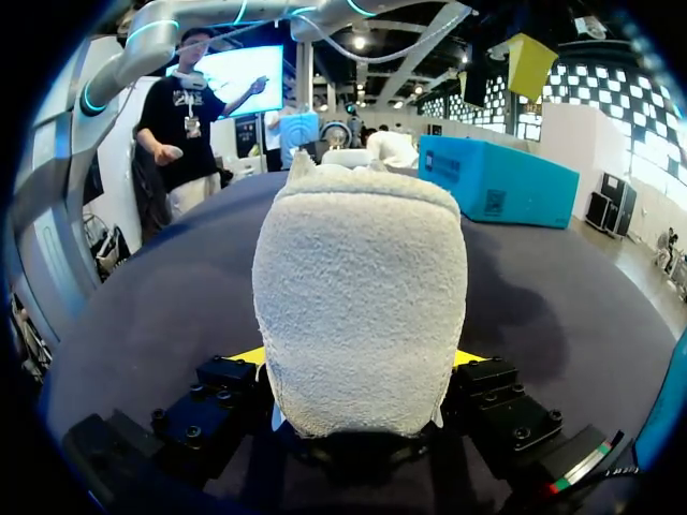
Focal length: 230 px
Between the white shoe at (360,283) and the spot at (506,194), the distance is 39.1 centimeters.
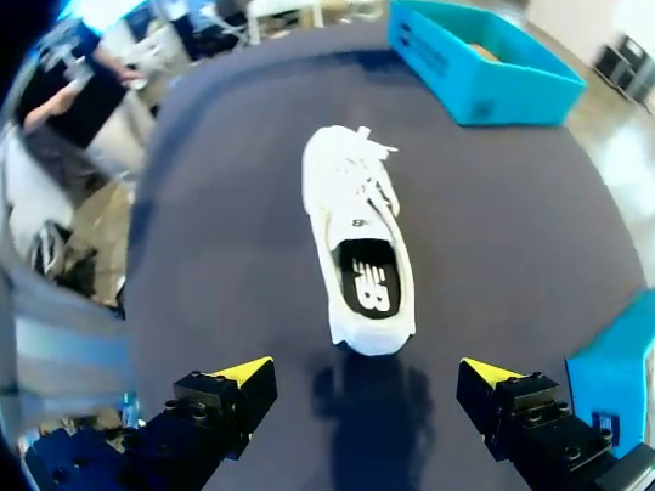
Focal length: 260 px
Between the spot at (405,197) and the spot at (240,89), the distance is 46.6 centimeters.
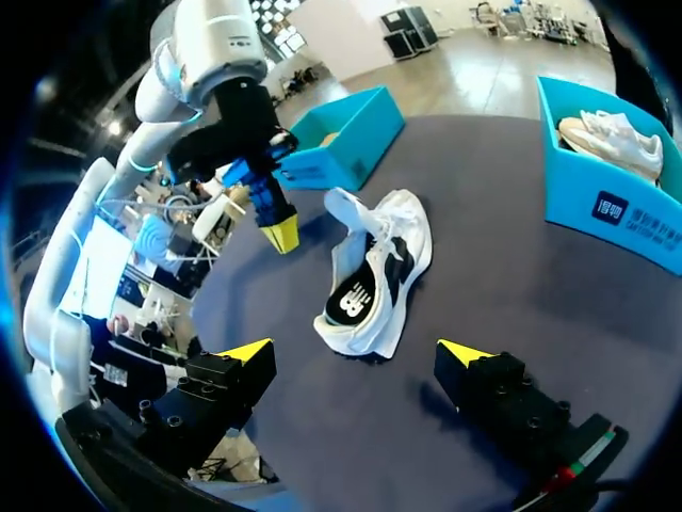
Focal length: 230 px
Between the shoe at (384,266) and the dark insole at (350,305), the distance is 6.7 centimeters.
